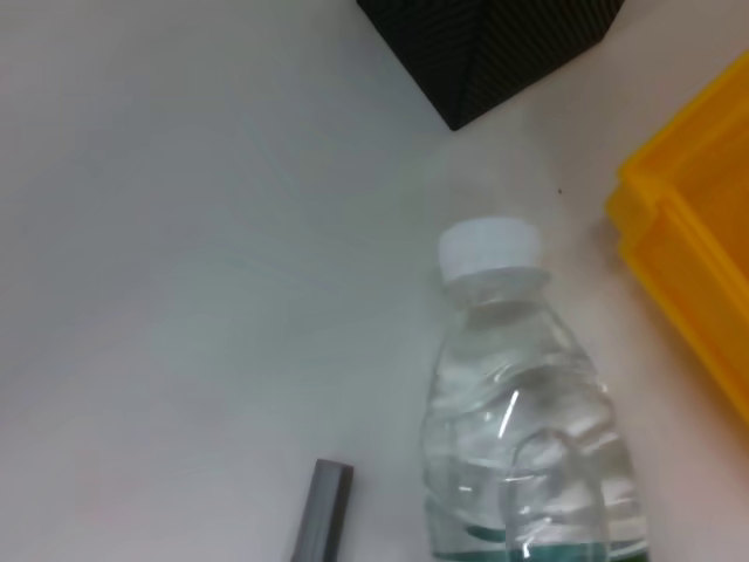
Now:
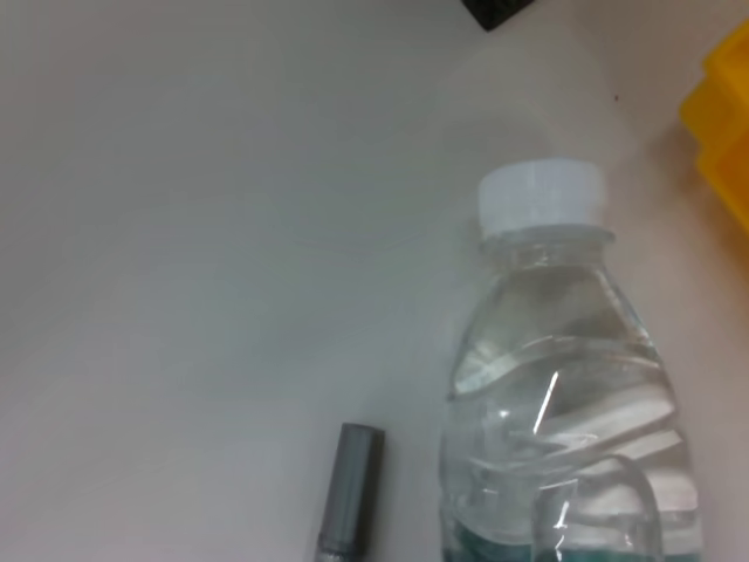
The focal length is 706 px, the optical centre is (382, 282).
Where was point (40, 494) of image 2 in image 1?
[44, 515]
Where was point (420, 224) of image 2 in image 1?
[391, 288]
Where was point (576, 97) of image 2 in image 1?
[525, 188]
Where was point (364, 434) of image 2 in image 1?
[335, 470]
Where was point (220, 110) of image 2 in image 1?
[224, 185]
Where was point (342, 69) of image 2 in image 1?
[330, 156]
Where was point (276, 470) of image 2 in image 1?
[256, 499]
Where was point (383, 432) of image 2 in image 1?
[352, 468]
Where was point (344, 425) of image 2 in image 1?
[318, 461]
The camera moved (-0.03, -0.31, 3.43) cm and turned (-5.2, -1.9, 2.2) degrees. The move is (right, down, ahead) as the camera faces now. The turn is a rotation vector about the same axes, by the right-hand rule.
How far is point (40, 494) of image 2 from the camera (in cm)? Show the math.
Same point in image 1: (44, 515)
Lens distortion: small
With the camera's turn undone = (44, 515) rotated by (5.2, 1.9, -2.2) degrees = (88, 455)
Shift in x = 88 - 40 = 48 px
Pixels from centre = 88 - 382 = -294 px
Depth = (focal length × move right - pixels from centre × move ahead) / shift = (706 × (-0.03) - (-294) × 3.43) / 48 = (-21.18 - (-1008.42)) / 48 = 987.24 / 48 = 20.6 cm
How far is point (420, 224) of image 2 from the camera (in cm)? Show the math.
Same point in image 1: (391, 288)
Lens distortion: small
With the camera's turn undone = (391, 288) rotated by (5.2, 1.9, -2.2) degrees = (414, 223)
Shift in x = 414 - 420 = -6 px, too small to triangulate
Estimated depth ≈ 21.1 cm
